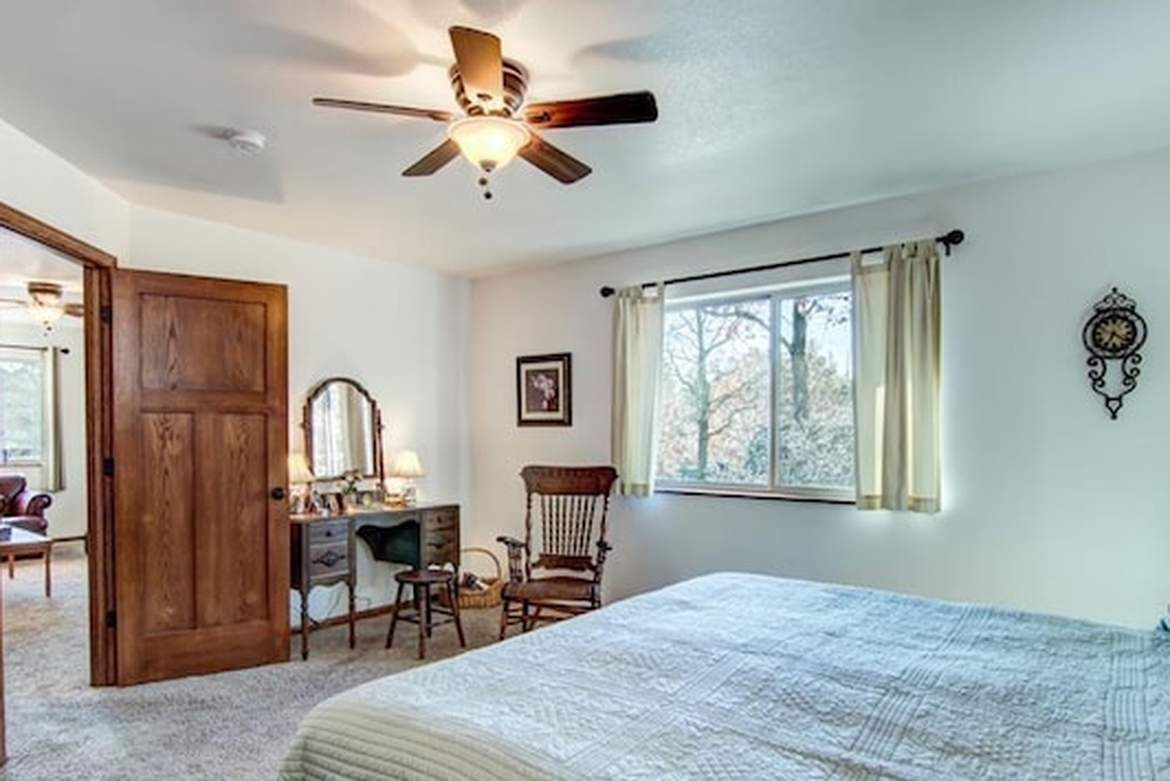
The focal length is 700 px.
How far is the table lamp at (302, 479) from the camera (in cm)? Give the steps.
Endpoints: (300, 452), (302, 515)
Real size: about 39.0 cm
Apparent size = sqrt((302 - 300)^2 + (515 - 452)^2) = 63 px
Depth = focal length * real size / apparent size = 700 * 39.0 / 63 = 433.3 cm
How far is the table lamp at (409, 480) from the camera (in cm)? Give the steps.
Endpoints: (412, 449), (403, 502)
Real size: about 36.2 cm
Apparent size = sqrt((412 - 403)^2 + (502 - 449)^2) = 54 px
Depth = focal length * real size / apparent size = 700 * 36.2 / 54 = 469.3 cm
